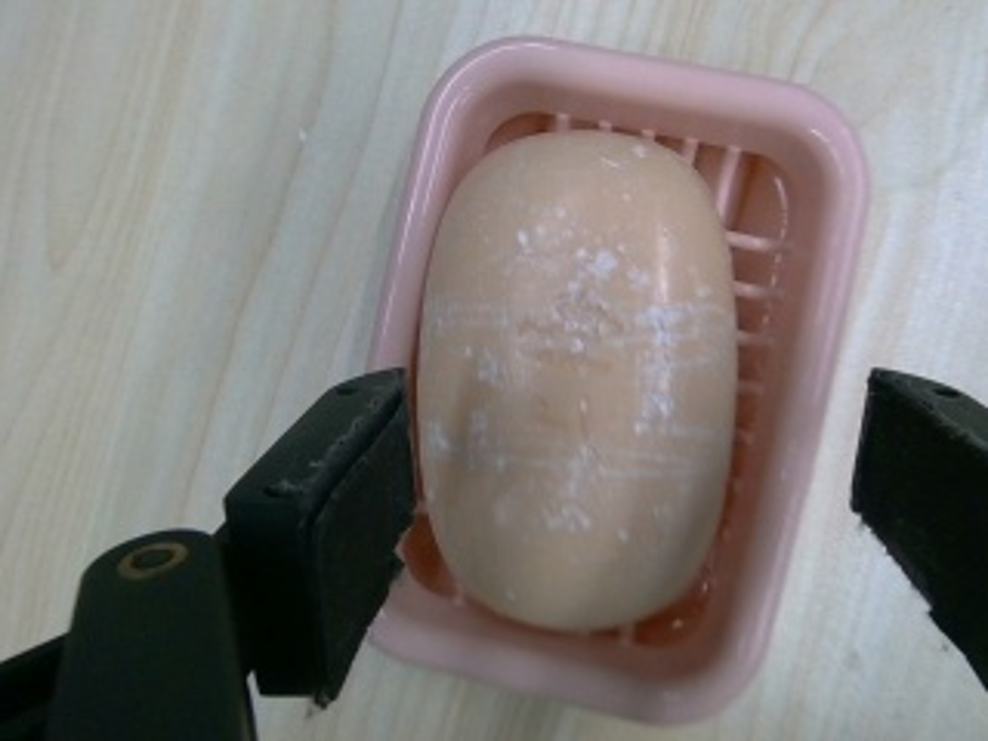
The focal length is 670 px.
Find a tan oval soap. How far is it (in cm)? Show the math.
Position in the image: (575, 402)
Edge pixels: (577, 134), (577, 628)
Size in the image = 628 - 134 = 494 px
True size: about 8.8 cm
Distance = focal length * true size / size in the image = 670 * 8.8 / 494 = 11.9 cm
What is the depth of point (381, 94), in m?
0.159
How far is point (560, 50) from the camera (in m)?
0.126
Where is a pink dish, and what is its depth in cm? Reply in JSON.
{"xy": [761, 134], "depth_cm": 12.5}
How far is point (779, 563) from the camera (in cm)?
12.3
